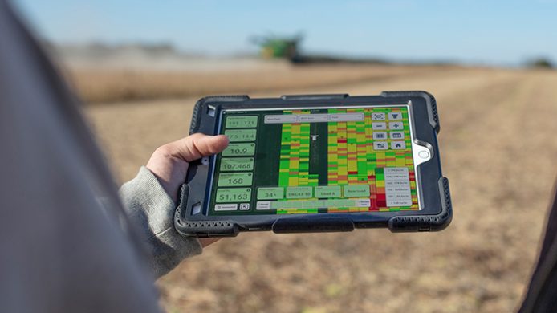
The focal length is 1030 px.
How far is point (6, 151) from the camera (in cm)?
59.5
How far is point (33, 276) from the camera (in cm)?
60.0
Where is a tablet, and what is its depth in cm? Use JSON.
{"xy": [317, 166], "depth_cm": 107.0}
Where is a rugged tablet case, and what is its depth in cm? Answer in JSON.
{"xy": [319, 221], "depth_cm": 103.0}
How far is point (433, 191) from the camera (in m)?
1.063
